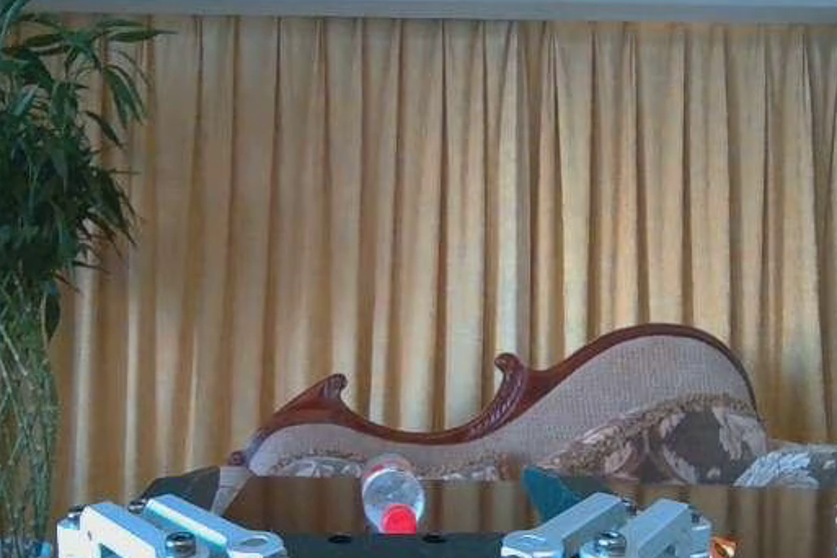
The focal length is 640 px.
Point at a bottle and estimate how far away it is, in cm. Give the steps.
Position in the image: (390, 496)
Edges: (361, 495), (425, 495)
Apparent span = 425 - 361 = 64 px
Real span ≈ 6.8 cm
Distance from the camera = focal length · real span / apparent span = 640 · 6.8 / 64 = 68.0 cm
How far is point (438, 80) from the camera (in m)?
2.662
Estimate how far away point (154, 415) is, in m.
2.630
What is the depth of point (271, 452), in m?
2.024
